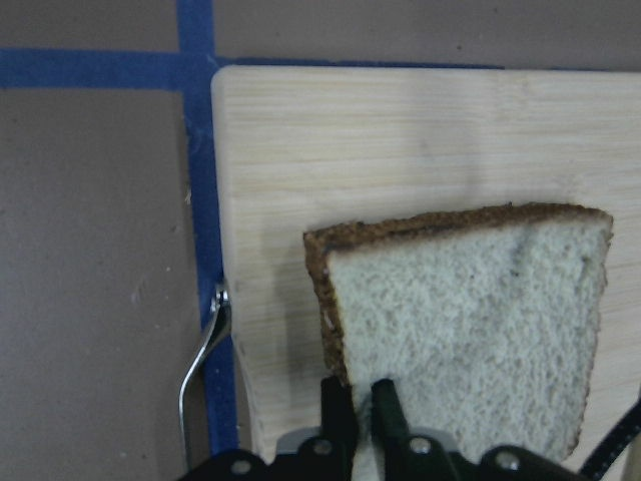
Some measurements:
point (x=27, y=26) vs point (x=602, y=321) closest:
Point (x=27, y=26)
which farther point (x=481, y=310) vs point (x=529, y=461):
Point (x=481, y=310)
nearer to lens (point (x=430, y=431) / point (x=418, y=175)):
Point (x=430, y=431)
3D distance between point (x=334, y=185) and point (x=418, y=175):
29 millimetres
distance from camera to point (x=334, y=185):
141 millimetres
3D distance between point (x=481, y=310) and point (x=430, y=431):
42 millimetres
